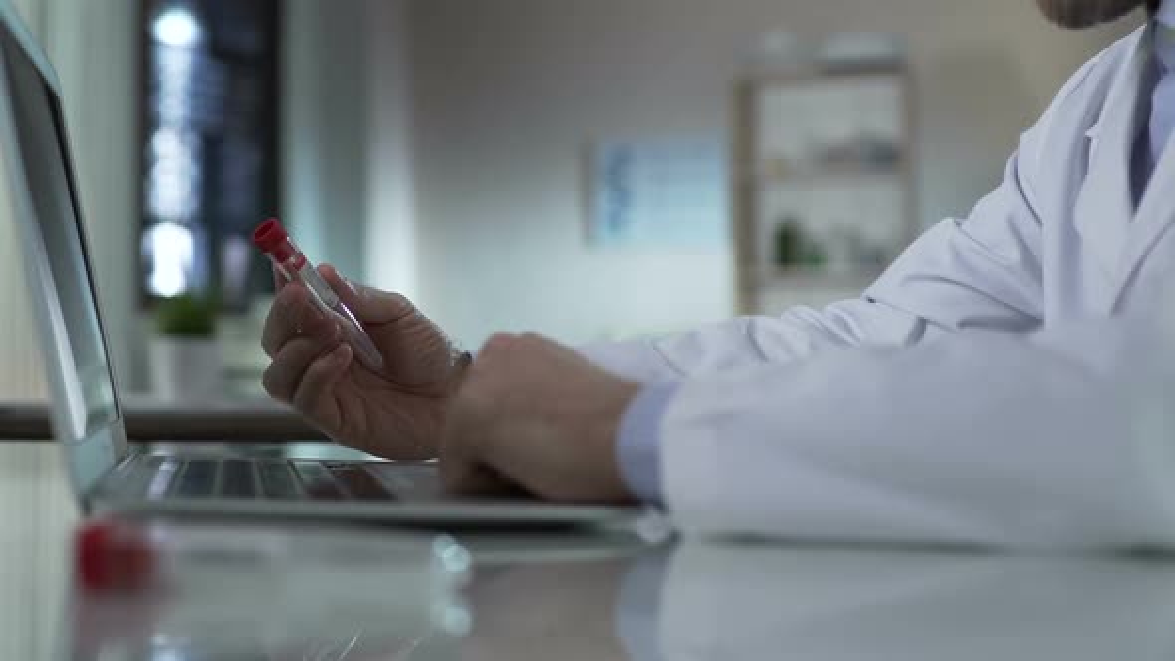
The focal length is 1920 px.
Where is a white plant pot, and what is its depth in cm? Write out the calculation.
Location: (186, 369)
Endpoints: (152, 357), (222, 381)
Span in the image = sqrt((222 - 152)^2 + (381 - 357)^2) = 74 px
True span ≈ 14.1 cm
Distance = focal length * true span / span in the image = 1920 * 14.1 / 74 = 365.8 cm
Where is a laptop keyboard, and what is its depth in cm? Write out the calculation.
Location: (251, 478)
Endpoints: (124, 478), (393, 492)
Span in the image = sqrt((393 - 124)^2 + (492 - 478)^2) = 269 px
True span ≈ 17.4 cm
Distance = focal length * true span / span in the image = 1920 * 17.4 / 269 = 124.2 cm
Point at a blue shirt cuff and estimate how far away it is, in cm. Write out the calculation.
Location: (644, 440)
Endpoints: (640, 498), (650, 385)
Span in the image = sqrt((650 - 640)^2 + (498 - 385)^2) = 113 px
True span ≈ 6.7 cm
Distance = focal length * true span / span in the image = 1920 * 6.7 / 113 = 113.8 cm
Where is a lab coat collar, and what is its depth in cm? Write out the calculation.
Location: (1116, 168)
Endpoints: (1112, 291), (1146, 28)
Span in the image = sqrt((1146 - 1112)^2 + (291 - 28)^2) = 265 px
True span ≈ 20.6 cm
Distance = focal length * true span / span in the image = 1920 * 20.6 / 265 = 149.3 cm
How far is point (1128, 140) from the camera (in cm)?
152.0
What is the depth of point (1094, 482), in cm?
106.0
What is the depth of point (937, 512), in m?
1.074
